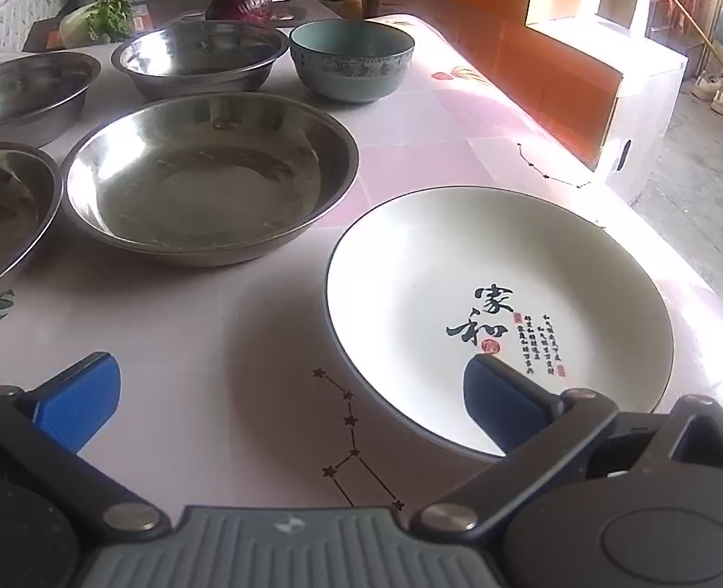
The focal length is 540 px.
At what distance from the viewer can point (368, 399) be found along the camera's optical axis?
25.2 centimetres

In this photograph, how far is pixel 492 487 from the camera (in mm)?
68

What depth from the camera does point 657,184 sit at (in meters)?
1.349

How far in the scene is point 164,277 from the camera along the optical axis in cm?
29.4

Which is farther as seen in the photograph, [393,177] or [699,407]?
[393,177]

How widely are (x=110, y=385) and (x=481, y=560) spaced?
92 mm

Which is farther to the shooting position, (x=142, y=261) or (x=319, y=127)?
(x=319, y=127)

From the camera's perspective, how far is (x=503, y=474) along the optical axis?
0.231 feet

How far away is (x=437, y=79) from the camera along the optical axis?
1.703ft

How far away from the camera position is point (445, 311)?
0.295 meters

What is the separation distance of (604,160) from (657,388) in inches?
35.06

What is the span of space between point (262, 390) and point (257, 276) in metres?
0.078

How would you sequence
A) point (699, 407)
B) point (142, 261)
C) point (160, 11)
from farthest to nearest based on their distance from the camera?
1. point (160, 11)
2. point (142, 261)
3. point (699, 407)

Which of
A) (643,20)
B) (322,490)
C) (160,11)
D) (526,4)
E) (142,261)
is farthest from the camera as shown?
(643,20)

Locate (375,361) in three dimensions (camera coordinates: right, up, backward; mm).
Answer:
(7, -33, -260)

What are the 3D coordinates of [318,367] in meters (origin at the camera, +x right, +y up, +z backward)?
(-0.021, -0.036, -0.263)

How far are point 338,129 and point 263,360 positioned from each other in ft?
0.584

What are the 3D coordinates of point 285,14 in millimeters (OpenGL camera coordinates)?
(-119, 465, -813)

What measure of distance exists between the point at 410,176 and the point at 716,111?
2156 millimetres

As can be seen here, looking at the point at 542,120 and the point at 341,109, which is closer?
the point at 341,109

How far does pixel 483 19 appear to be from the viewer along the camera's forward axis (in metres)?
1.032

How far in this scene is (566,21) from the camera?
1044mm

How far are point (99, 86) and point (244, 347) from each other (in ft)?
1.213
